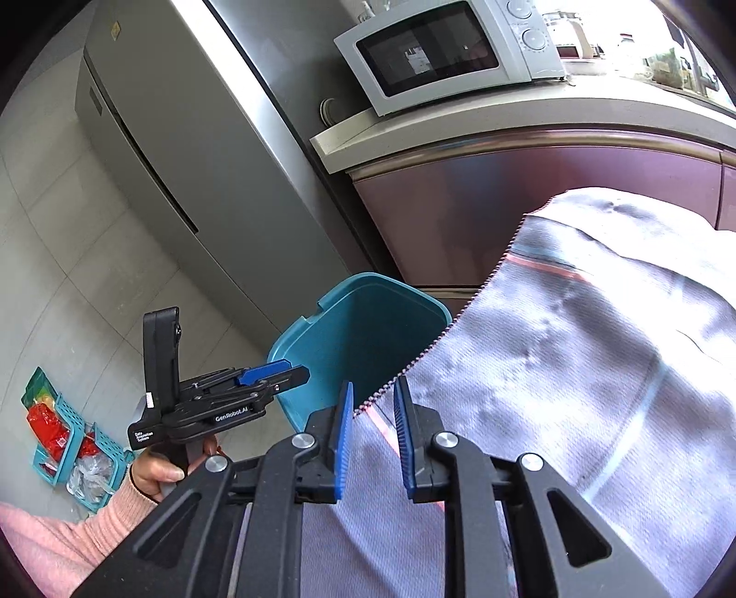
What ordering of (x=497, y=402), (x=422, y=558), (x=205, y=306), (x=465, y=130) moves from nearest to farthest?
(x=422, y=558) < (x=497, y=402) < (x=465, y=130) < (x=205, y=306)

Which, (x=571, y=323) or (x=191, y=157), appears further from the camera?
(x=191, y=157)

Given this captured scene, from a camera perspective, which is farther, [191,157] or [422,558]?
[191,157]

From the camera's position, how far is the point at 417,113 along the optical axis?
438 millimetres

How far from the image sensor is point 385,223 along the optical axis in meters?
0.565

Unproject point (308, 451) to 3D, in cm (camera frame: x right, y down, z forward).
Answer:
(-1.8, 3.8, 7.3)

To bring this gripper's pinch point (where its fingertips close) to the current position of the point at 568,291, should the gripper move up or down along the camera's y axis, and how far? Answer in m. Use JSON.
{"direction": "up", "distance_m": 0.053}

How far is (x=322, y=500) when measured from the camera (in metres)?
0.065

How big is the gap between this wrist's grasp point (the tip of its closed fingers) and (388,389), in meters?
0.052

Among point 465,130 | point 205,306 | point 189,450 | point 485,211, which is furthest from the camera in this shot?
point 205,306

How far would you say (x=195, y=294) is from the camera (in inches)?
45.61

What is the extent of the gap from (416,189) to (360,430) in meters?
0.437

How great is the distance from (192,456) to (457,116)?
20.36 inches

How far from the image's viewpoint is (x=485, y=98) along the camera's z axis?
344 mm

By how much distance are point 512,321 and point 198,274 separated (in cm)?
118.8

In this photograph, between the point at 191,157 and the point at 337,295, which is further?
the point at 191,157

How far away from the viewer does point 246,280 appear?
84.1 centimetres

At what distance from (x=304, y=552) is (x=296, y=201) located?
20.45 inches

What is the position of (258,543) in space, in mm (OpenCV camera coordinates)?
(-23, 45, 41)

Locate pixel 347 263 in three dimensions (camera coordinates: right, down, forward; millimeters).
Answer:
(-47, -116, 592)

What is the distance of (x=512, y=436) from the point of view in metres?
0.118

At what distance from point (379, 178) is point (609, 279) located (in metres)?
0.443

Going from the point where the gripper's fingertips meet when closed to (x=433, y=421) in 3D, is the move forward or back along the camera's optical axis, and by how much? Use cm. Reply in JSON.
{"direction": "back", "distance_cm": 3.8}

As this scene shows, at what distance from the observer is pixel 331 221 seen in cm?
54.4

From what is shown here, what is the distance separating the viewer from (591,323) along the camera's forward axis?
127mm

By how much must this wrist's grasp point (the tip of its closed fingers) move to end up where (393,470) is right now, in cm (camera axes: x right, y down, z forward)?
(1.1, 4.4, 0.6)

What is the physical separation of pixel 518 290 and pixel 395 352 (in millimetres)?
288
